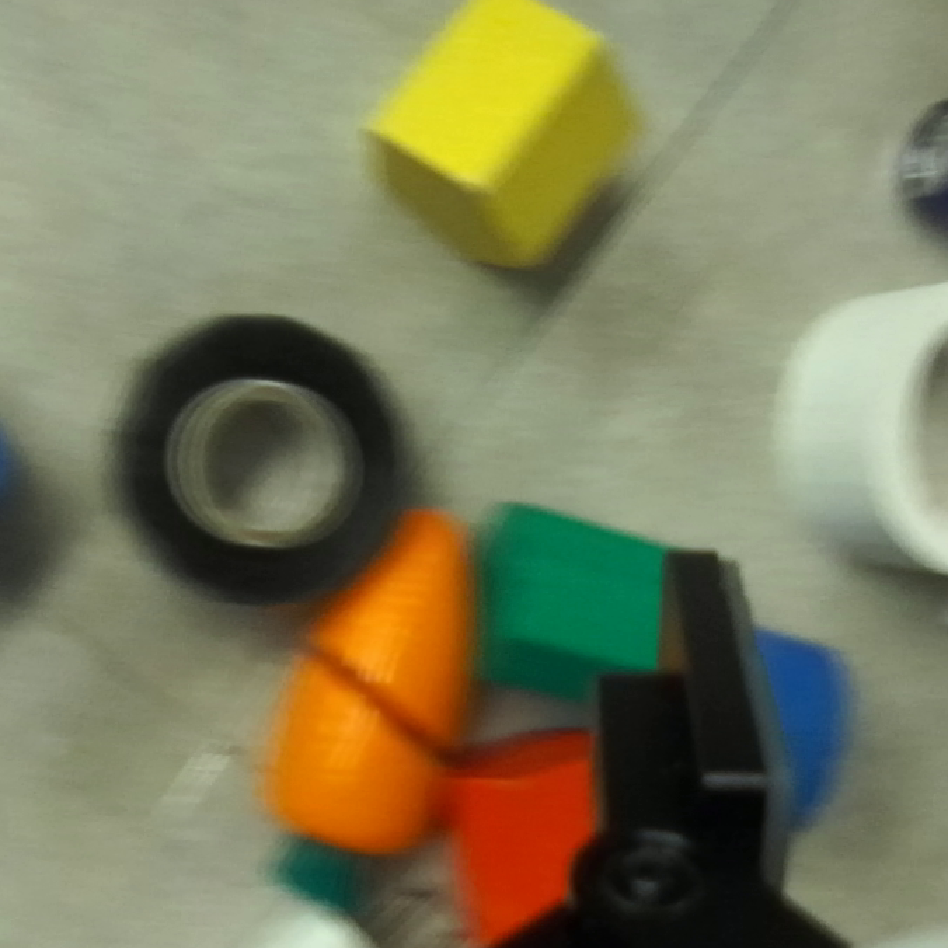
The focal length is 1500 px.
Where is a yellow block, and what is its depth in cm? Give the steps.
Pixel: (499, 131)
Endpoints: (418, 59), (593, 193)
Span in the image = sqrt((593 - 418)**2 + (193 - 59)**2) = 220 px
True span ~ 4.3 cm
Depth = focal length * true span / span in the image = 1500 * 4.3 / 220 = 29.3 cm
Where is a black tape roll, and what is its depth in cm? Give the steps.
Pixel: (265, 483)
Endpoints: (242, 317), (278, 602)
Span in the image = sqrt((278 - 242)**2 + (602 - 317)**2) = 287 px
True span ~ 5.4 cm
Depth = focal length * true span / span in the image = 1500 * 5.4 / 287 = 28.2 cm
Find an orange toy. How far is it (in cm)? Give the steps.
Pixel: (368, 725)
Endpoints: (329, 844), (440, 513)
Span in the image = sqrt((440 - 329)**2 + (844 - 513)**2) = 349 px
True span ~ 6.9 cm
Depth = focal length * true span / span in the image = 1500 * 6.9 / 349 = 29.7 cm
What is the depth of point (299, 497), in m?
0.29
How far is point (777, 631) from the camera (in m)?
0.36
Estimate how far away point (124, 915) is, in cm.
31.2
